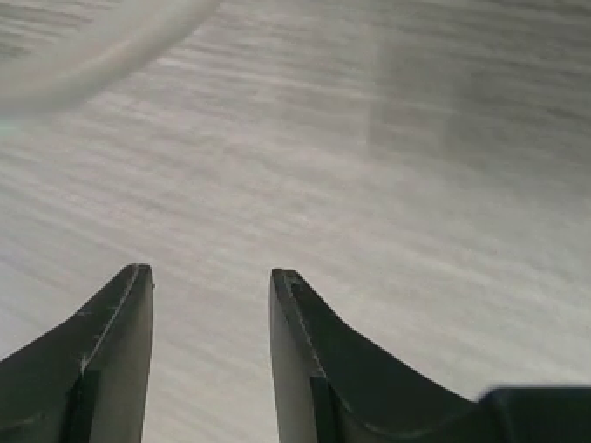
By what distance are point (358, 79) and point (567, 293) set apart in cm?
7.0

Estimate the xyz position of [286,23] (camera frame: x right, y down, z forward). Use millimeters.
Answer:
(-2, -48, 165)

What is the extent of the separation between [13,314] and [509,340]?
0.886 ft

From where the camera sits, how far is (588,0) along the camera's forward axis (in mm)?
129

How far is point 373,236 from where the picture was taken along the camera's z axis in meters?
0.188

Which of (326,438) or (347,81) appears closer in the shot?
(326,438)

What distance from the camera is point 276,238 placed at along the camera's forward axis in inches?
8.28

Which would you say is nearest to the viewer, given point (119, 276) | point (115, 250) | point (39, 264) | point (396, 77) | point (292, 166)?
point (119, 276)

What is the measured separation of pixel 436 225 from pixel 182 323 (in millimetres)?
127

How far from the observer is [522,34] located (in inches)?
5.44

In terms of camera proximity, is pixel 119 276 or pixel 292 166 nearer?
pixel 119 276

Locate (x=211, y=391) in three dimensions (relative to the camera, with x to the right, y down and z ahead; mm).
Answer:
(-35, 70, 283)

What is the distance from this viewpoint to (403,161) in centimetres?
17.0

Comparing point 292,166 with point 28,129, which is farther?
point 28,129

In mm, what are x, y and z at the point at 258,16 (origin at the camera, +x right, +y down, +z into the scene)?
(-9, -51, 168)

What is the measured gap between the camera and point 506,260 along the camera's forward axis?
0.170 metres

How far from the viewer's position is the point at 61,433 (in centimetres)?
6.4

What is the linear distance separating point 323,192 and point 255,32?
0.047 metres

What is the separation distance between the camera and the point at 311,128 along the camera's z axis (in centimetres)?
17.9

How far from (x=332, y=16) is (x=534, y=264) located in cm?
7.5

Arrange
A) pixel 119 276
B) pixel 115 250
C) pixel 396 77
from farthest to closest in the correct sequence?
pixel 115 250
pixel 396 77
pixel 119 276

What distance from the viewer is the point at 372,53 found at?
0.517 feet

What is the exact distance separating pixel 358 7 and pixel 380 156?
0.124ft
